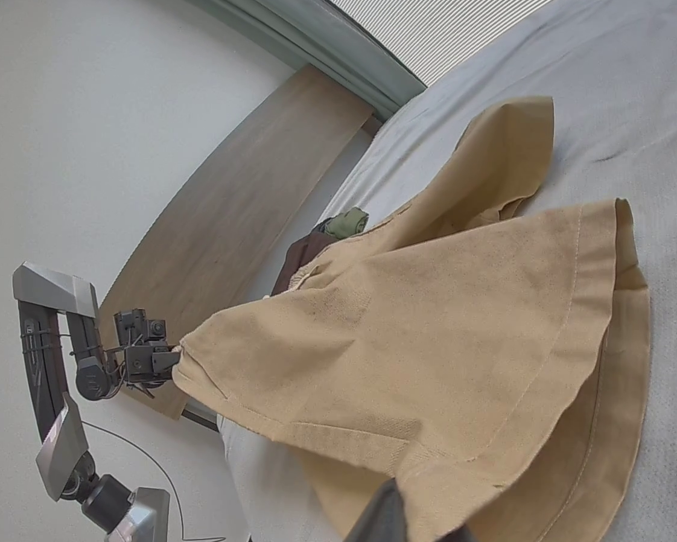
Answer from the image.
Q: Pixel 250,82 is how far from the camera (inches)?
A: The camera is separated from pixel 250,82 by 52.0 in.
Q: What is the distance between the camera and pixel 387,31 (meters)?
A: Looking through the camera, pixel 387,31 is about 1.160 m away.
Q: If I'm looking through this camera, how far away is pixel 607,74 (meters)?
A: From where the picture was taken, pixel 607,74 is about 0.226 m away.
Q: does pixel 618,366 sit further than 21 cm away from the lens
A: No.
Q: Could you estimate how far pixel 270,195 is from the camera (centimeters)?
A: The depth of pixel 270,195 is 118.4 cm.
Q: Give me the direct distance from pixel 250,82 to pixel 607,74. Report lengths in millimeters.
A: A straight line from pixel 250,82 to pixel 607,74 would be 1425 mm long.
